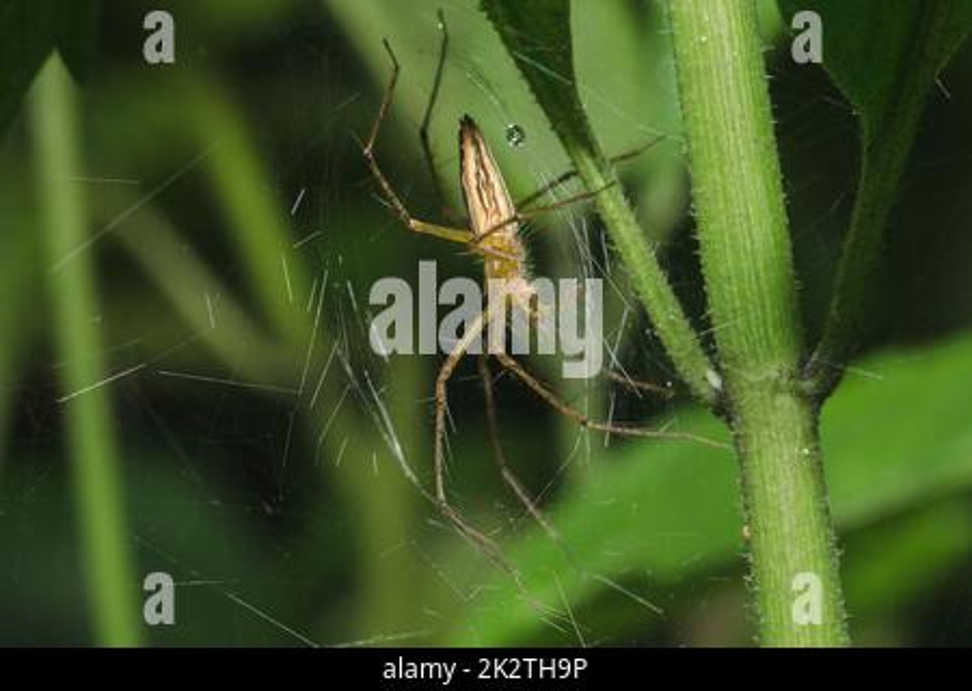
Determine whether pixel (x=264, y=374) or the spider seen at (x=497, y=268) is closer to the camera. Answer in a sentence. Measured from the camera, the closer of pixel (x=264, y=374) and the spider seen at (x=497, y=268) is the spider seen at (x=497, y=268).
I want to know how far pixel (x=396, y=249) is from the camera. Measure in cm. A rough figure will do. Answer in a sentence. The camera sees pixel (x=396, y=249) at a depth of 16 centimeters.
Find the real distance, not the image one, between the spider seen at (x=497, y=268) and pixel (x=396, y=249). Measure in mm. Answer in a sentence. The distance of the spider seen at (x=497, y=268) from pixel (x=396, y=249) is about 23 millimeters.
